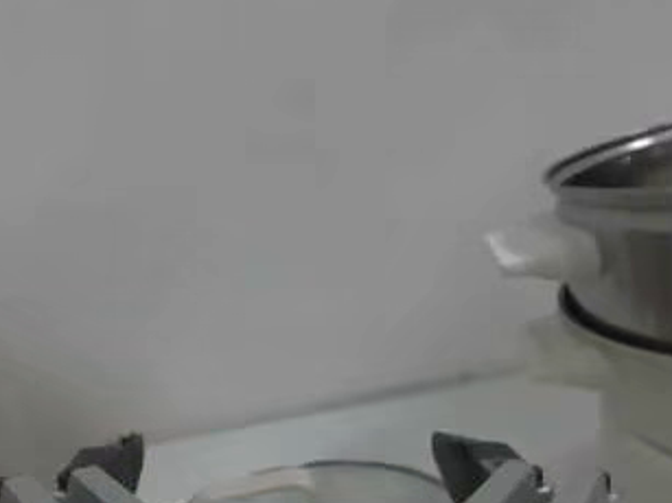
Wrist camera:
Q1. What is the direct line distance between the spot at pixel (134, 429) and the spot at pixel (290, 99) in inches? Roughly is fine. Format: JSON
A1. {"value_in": 15}

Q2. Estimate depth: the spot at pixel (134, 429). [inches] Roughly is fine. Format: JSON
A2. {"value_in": 29}

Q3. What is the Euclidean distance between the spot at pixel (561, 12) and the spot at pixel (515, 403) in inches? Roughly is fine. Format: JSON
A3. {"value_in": 14}

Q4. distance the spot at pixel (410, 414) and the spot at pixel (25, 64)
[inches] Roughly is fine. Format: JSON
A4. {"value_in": 20}

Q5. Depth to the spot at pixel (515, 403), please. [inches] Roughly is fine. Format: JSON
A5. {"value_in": 26}

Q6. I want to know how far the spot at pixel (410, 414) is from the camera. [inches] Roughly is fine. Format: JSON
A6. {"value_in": 26}

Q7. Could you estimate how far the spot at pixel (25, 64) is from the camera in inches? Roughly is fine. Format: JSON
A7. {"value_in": 27}

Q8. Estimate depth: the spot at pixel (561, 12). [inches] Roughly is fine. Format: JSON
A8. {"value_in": 26}

